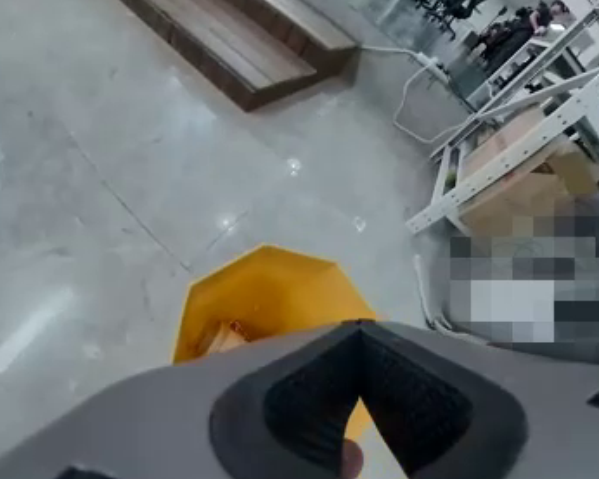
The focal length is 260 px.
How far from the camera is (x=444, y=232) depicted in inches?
37.95

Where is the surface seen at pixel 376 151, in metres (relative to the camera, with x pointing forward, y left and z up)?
(1.012, -0.317, 0.368)

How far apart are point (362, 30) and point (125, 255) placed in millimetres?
1300

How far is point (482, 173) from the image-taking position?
0.61 meters

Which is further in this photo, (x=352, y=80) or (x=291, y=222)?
(x=352, y=80)

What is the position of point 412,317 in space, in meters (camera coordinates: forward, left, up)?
(0.726, -0.327, -0.242)

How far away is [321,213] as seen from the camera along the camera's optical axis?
75.7 cm

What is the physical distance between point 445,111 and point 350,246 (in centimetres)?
88.7

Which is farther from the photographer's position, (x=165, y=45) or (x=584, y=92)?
(x=165, y=45)

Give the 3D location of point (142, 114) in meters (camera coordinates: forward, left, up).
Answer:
(0.640, 0.446, 0.324)

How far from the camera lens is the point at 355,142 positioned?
0.98m

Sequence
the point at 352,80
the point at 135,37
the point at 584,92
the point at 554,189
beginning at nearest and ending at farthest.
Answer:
the point at 584,92 < the point at 554,189 < the point at 135,37 < the point at 352,80

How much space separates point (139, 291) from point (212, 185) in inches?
11.74

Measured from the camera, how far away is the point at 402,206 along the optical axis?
92.6 cm

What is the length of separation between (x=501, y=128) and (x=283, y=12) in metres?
1.00

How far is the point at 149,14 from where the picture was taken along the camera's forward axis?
2.376 ft

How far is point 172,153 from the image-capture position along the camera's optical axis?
2.098 ft

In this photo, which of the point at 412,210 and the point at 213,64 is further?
the point at 412,210

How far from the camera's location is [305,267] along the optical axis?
349 millimetres

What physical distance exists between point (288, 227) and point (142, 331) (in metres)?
0.41

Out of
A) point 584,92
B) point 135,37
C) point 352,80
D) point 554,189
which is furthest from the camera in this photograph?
point 352,80

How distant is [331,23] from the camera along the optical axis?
3.222 ft

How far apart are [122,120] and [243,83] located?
0.36 metres
